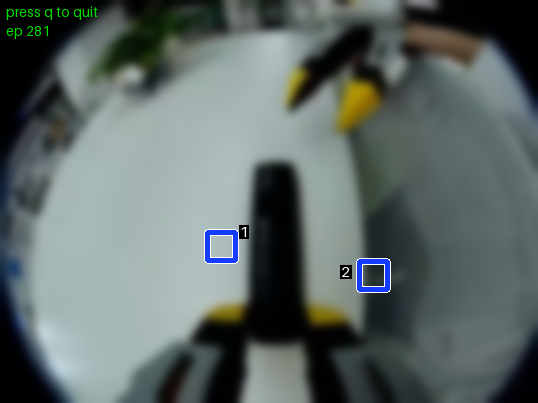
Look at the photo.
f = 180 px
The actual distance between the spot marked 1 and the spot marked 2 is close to 135 mm.
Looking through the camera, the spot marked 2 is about 134 mm away.
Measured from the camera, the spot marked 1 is 144 mm away.
